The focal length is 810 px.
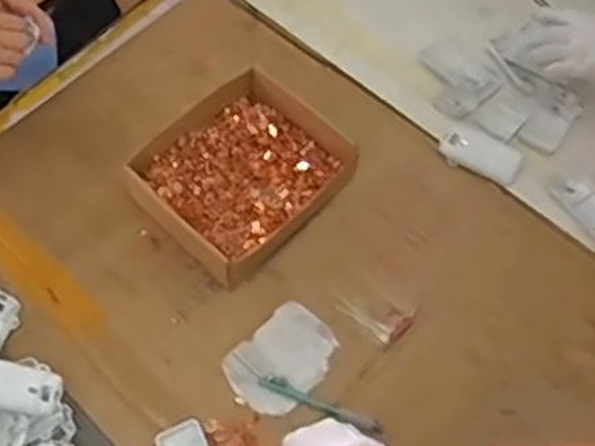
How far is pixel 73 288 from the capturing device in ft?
2.813

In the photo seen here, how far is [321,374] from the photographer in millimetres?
849

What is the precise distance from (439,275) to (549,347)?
0.126m

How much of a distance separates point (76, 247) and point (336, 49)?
0.406 m

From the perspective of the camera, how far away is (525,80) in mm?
993

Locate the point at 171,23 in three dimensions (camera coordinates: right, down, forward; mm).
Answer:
(-167, -264, 1041)

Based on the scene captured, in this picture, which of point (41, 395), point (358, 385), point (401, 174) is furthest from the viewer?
point (401, 174)

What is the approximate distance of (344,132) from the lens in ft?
3.208

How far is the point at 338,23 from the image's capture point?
1034 mm

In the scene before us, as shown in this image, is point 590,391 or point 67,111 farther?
point 67,111

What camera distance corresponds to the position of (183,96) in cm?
97.1

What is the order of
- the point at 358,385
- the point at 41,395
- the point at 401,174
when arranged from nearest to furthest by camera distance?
the point at 41,395 → the point at 358,385 → the point at 401,174

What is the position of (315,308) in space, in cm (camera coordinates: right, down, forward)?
(1.7, 8.8, 87.6)

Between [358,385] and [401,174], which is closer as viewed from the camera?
[358,385]

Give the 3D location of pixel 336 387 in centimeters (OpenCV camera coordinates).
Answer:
(3.7, 16.2, 84.7)

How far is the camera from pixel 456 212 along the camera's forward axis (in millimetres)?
927

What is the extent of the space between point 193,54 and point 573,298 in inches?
20.65

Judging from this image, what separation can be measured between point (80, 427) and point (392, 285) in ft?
1.147

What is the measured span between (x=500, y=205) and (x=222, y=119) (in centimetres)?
33.0

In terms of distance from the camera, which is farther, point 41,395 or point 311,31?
point 311,31

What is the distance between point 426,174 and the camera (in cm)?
94.8

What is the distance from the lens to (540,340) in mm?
873

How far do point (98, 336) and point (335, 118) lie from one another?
1.258ft
